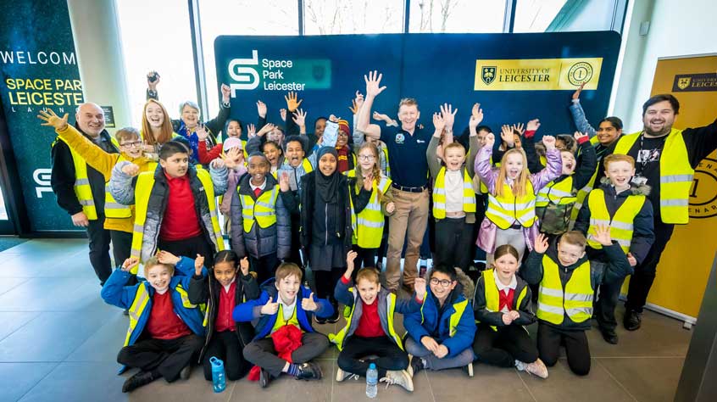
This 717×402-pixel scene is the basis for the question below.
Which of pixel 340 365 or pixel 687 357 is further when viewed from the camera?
pixel 340 365

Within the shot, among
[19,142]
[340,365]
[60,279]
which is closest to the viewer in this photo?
[340,365]

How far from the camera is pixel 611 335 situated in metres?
2.62

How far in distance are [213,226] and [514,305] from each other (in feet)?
7.52

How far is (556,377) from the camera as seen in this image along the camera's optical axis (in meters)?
2.24

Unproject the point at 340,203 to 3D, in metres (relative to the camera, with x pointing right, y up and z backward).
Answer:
(-0.15, -0.02, -2.69)

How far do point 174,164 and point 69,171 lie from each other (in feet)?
4.52

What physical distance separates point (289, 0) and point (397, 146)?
249 centimetres

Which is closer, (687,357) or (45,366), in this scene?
(687,357)

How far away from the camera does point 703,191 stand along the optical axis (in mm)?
2725

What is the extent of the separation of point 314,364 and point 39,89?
4.93 m

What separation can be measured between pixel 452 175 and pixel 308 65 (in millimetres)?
2030

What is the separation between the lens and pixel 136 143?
2.58m

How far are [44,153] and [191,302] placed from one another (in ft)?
13.1

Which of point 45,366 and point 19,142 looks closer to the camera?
point 45,366

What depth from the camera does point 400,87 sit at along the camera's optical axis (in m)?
3.71

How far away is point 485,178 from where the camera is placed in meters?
2.83

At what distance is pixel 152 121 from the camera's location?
2.85 metres

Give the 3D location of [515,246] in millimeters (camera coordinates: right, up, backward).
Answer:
(1299, -375, -2760)

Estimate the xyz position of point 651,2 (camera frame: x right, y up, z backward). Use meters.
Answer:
(3.34, 2.26, -3.81)

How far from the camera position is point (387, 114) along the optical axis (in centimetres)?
381

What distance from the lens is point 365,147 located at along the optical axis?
8.71 feet

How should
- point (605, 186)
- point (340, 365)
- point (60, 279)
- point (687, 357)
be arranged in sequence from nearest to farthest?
point (687, 357)
point (340, 365)
point (605, 186)
point (60, 279)
